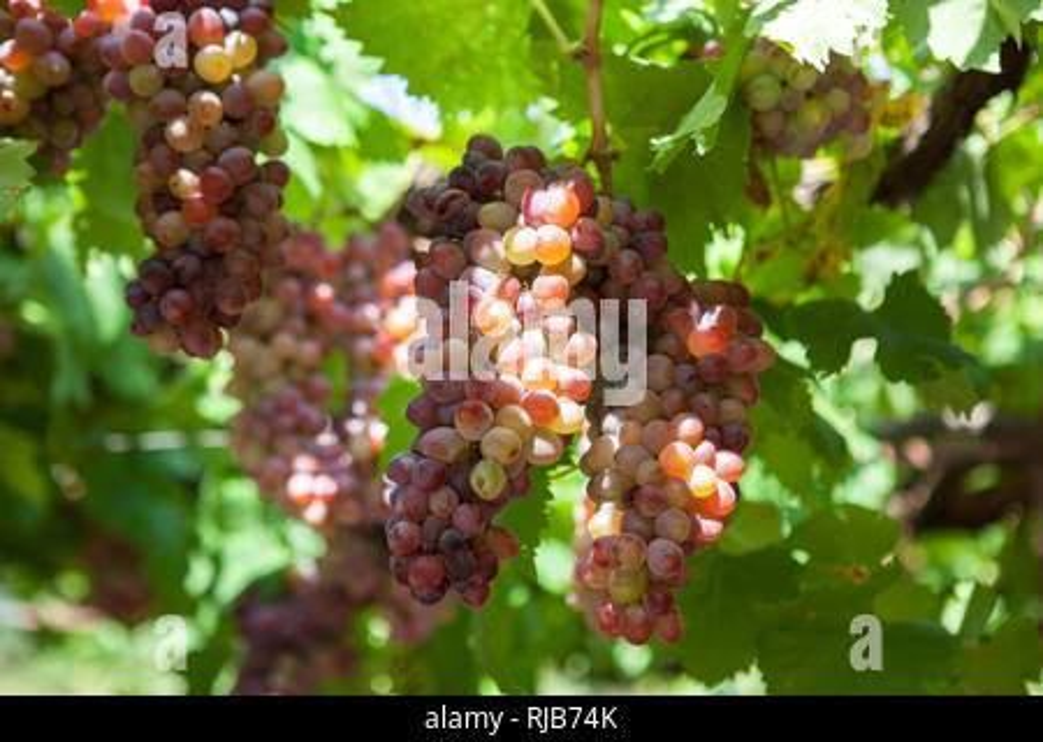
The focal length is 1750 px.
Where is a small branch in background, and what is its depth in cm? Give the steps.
Pixel: (946, 126)
Endpoints: (877, 202), (1025, 45)
Apparent size = √((1025 - 877)² + (202 - 45)²) = 216 px
Real size ≈ 15.4 cm
Distance = focal length × real size / apparent size = 1750 × 15.4 / 216 = 124.8 cm
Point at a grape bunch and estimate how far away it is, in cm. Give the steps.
Pixel: (531, 348)
Endpoints: (429, 599), (564, 168)
Apparent size = √((564 - 429)² + (599 - 168)²) = 452 px
Real size ≈ 22.7 cm
Distance = focal length × real size / apparent size = 1750 × 22.7 / 452 = 87.9 cm
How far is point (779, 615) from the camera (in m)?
1.101
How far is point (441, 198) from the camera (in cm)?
92.7
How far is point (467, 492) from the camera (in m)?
0.862
